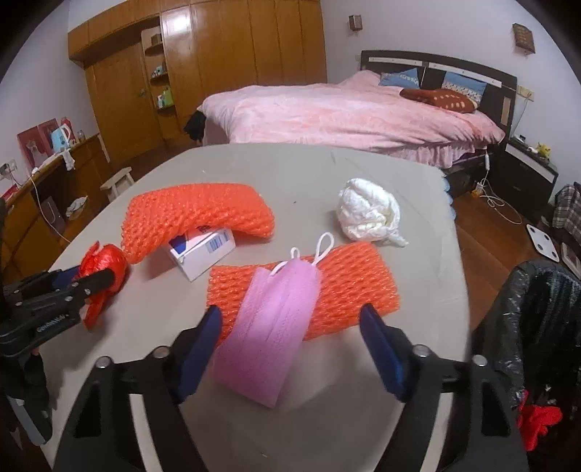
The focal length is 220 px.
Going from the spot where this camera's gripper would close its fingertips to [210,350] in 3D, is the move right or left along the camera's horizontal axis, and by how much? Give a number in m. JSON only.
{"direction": "left", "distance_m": 0.038}

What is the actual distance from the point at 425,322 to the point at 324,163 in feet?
0.876

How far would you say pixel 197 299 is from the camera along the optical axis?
0.166 metres

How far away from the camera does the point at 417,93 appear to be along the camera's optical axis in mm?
1084

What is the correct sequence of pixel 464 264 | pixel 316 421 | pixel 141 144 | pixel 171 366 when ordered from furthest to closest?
pixel 141 144 → pixel 464 264 → pixel 316 421 → pixel 171 366

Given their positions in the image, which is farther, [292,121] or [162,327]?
[292,121]

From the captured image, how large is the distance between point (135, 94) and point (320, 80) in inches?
113.81

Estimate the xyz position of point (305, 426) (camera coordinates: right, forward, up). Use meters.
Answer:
(0.008, 0.095, -0.100)

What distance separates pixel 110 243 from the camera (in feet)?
0.790

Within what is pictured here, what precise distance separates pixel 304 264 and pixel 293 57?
3.611m

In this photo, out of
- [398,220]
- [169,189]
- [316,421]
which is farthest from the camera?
[169,189]

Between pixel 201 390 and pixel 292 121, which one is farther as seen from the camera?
pixel 292 121

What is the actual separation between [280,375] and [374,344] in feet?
0.174

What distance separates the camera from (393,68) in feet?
5.411

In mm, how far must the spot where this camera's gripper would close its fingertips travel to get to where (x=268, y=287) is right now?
19

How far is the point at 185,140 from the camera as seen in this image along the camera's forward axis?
8.641 feet

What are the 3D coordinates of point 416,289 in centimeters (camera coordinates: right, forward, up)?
(9.9, 15.4, -3.3)

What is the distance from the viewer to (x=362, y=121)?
60.1 cm

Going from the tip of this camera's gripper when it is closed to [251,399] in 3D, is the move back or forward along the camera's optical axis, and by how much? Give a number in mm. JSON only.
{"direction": "back", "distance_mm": 20}

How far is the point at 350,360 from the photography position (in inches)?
4.84

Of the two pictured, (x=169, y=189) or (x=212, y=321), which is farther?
(x=169, y=189)

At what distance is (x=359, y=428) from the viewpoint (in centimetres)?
9.0

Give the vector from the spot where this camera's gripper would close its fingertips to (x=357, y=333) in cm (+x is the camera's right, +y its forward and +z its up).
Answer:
(4.3, 0.6, -2.0)

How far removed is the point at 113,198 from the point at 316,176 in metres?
1.791

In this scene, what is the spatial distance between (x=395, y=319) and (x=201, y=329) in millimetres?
124

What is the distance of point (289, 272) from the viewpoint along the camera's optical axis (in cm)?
13.6

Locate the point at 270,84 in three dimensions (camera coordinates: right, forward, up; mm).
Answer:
(-294, 2572, 2353)
